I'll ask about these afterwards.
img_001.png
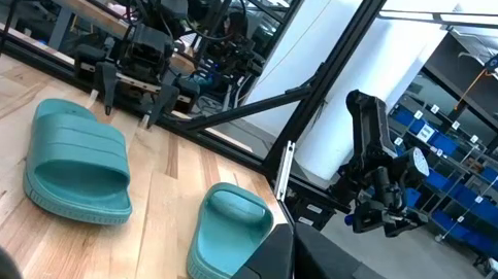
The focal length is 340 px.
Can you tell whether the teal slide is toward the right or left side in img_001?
left
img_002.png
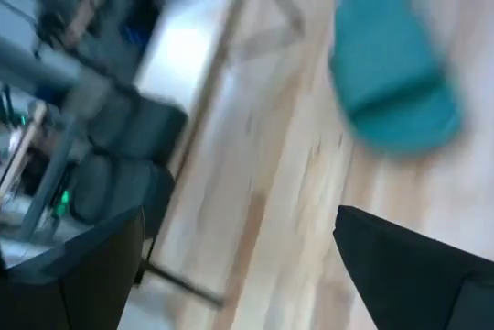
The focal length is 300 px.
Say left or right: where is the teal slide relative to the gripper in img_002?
right
